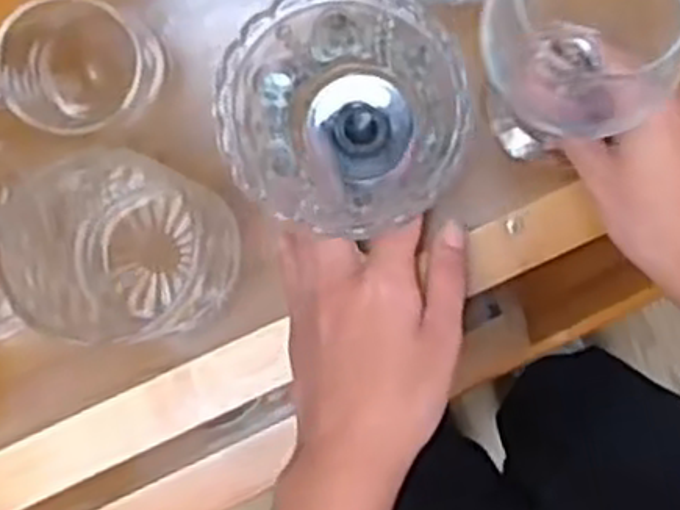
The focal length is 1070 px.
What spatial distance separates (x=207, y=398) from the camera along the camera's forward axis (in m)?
0.514

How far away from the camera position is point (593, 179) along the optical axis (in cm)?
44.1

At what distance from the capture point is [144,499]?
711 mm

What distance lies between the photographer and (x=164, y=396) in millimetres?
519

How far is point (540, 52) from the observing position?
42.8 cm

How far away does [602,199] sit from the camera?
44.0cm

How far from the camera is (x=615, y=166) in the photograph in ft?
1.427

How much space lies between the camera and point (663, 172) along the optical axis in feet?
1.398

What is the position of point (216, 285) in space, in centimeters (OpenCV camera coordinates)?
(-5.4, 1.3, 50.8)

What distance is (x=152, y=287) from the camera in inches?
20.66

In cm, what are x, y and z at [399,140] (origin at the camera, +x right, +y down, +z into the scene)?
(2.6, -5.1, 47.2)

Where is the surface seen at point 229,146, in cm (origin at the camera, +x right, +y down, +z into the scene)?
(-4.1, -4.2, 41.9)
